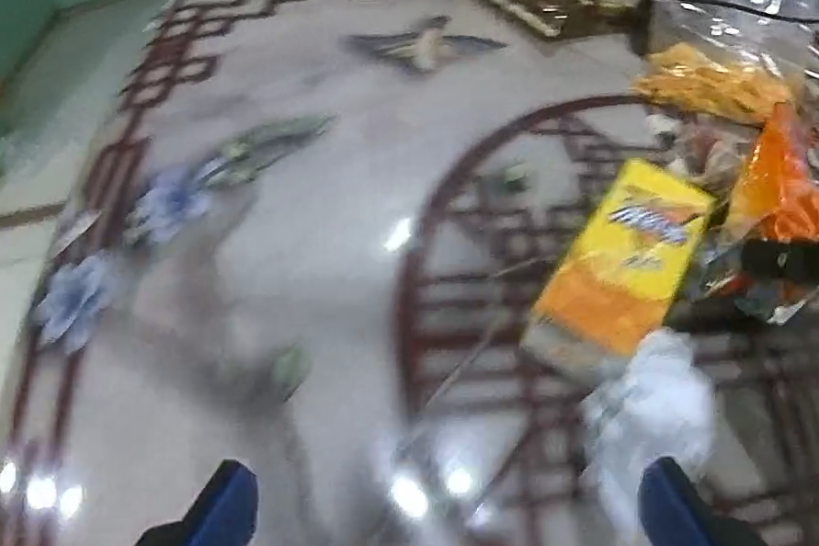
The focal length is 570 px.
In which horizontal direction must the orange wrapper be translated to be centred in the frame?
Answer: Left.
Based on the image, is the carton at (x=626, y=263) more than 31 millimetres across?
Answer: Yep.
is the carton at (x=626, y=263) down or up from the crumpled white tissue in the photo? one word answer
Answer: Up.
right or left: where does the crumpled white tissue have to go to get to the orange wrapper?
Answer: Right.
